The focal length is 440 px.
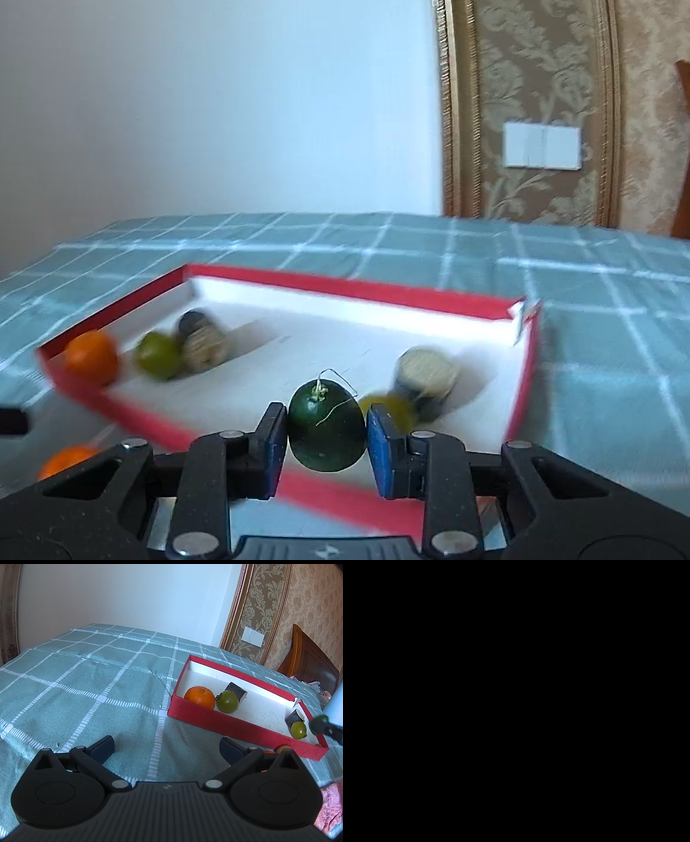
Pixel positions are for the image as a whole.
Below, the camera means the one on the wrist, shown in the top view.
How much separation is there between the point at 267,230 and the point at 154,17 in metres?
0.616

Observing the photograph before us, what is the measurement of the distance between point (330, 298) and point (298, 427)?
22.6 cm

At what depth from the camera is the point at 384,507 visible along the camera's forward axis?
0.493ft

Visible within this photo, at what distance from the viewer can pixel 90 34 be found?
2.574 ft

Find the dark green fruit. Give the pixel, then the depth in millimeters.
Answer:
(328, 433), 129 millimeters

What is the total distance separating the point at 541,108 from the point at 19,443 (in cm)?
93.2

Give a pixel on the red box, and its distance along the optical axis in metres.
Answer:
(525, 382), 0.215 metres

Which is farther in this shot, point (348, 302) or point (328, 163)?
point (328, 163)

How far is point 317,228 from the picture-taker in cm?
61.3

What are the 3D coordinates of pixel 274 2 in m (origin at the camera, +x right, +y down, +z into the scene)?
(-0.139, -0.576, 0.773)

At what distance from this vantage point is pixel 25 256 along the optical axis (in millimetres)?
975

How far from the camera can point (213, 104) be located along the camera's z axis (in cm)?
85.6

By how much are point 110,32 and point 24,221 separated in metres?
0.538

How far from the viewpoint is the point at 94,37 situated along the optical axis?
2.587 ft

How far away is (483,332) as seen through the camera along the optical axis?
30.8cm

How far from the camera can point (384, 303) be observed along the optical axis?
33.7cm

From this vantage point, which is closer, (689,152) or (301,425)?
(301,425)

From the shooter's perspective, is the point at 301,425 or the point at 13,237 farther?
the point at 13,237

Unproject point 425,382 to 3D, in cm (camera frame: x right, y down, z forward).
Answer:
(4.2, 5.3, 22.4)
